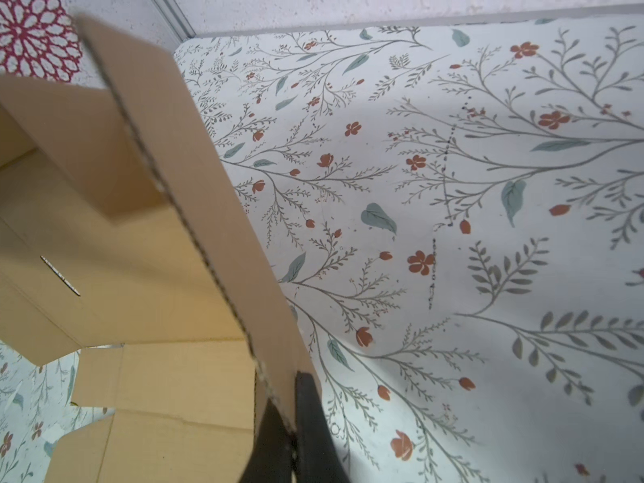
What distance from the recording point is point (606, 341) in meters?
0.15

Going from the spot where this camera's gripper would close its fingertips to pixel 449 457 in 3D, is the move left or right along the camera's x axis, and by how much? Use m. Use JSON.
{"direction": "right", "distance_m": 0.074}

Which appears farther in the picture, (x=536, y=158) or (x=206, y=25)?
(x=206, y=25)

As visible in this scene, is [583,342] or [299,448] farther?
[583,342]

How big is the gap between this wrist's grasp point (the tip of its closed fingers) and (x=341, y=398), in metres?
0.09

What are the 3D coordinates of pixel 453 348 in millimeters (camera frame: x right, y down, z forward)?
(75, 58, 167)

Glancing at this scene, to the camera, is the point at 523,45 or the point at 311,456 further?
the point at 523,45

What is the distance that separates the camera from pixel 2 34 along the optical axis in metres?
0.39

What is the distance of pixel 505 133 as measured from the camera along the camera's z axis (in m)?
0.21

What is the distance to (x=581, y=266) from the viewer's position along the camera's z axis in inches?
6.55

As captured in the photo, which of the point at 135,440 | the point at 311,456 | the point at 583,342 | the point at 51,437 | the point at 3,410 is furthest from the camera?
the point at 3,410

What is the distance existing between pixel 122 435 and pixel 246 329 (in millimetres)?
224

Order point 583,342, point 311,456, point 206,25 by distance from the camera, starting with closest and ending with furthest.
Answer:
point 311,456 < point 583,342 < point 206,25

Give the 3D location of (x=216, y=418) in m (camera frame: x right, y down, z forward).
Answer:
(-0.072, 0.112, 0.178)

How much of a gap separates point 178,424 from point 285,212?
17.7 centimetres

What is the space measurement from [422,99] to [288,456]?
27.4cm

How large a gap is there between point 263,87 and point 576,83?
0.31 metres

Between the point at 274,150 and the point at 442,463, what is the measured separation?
0.27 meters

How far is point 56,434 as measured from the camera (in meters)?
0.23

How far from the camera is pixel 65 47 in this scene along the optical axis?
1.472 feet

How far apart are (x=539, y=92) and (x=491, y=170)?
73 mm

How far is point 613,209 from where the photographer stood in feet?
0.57

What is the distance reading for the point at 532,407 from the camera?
14.7 centimetres

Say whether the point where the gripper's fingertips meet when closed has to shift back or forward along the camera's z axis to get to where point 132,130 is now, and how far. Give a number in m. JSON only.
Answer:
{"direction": "back", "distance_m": 0.047}

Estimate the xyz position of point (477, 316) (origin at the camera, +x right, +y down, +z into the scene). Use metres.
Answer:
(0.090, 0.041, 0.171)

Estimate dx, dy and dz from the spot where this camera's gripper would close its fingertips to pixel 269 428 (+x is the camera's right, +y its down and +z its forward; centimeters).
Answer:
(-0.4, -0.5, -2.7)

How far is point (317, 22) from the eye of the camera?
15.96 inches
